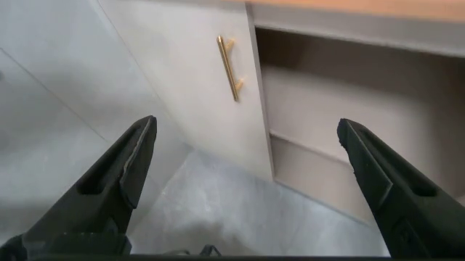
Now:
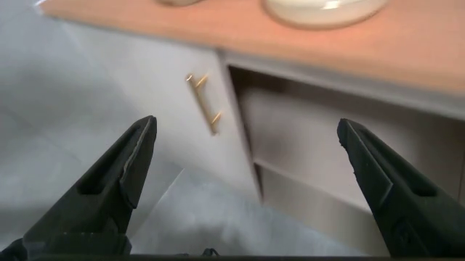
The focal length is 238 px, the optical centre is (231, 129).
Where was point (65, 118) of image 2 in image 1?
[86, 91]
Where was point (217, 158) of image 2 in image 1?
[233, 133]
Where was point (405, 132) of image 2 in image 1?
[419, 104]
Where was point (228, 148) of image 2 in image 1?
[246, 119]
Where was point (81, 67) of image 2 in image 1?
[102, 41]
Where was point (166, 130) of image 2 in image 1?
[184, 108]
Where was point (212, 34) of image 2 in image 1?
out of view
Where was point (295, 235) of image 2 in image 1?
[305, 213]
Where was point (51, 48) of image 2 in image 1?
[75, 20]
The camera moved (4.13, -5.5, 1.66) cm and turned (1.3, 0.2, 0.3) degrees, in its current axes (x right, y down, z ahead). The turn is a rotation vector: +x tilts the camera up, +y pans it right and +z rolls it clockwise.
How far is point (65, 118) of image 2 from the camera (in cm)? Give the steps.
Same point in image 1: (86, 91)
Lens distortion: small
Without the rotation = (86, 91) rotated by (-1.3, -0.2, -0.3) degrees = (85, 97)
Shift in y = 97 − 118 = -21 px
Pixels from centre = 97 − 129 = -32 px
Depth = (focal length × move down − pixels from centre × move ahead) / shift = (238 × (-5.5) − (-32) × 1.66) / (-21) = (-1309 − (-53.12)) / (-21) = -1255.88 / (-21) = 59.8 cm
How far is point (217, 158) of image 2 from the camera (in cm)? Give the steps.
Same point in image 1: (233, 133)
Lens distortion: small
Without the rotation = (233, 133) rotated by (-1.3, -0.2, -0.3) degrees = (232, 138)
Shift in y = 138 − 158 = -20 px
Pixels from centre = 138 − 129 = 9 px
Depth = (focal length × move down − pixels from centre × move ahead) / shift = (238 × (-5.5) − 9 × 1.66) / (-20) = (-1309 − 14.94) / (-20) = -1323.94 / (-20) = 66.2 cm
